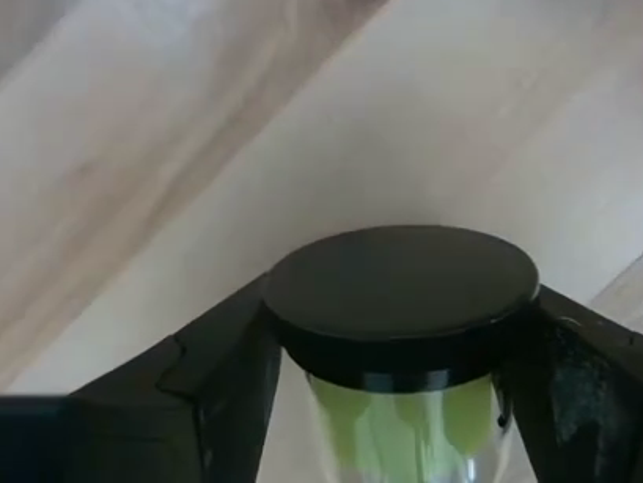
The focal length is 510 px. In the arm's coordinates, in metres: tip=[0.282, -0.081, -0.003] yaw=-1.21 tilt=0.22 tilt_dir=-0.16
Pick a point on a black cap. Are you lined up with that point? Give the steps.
Black cap: pixel (393, 299)
Where the gripper would land: (389, 293)
Error right in the image ≈ -0.004 m
Error up in the image ≈ 0.007 m
Image right, in the arm's axes = (cos(yaw), sin(yaw)) = (cos(-1.21), sin(-1.21)) = (0.353, -0.936)
Image up, in the arm's axes = (-sin(yaw), cos(yaw)) = (0.936, 0.353)
Move = error right × image right + error up × image up = -0.004 × (0.353, -0.936) + 0.007 × (0.936, 0.353) = (0.005, 0.006) m
Goal = tip + move = (0.282, -0.081) + (0.005, 0.006) = (0.287, -0.075) m
Distance to move = √(0.005² + 0.006²) = 0.008 m
Lined up (within 0.02 m)? 0.008 < 0.02, so yes
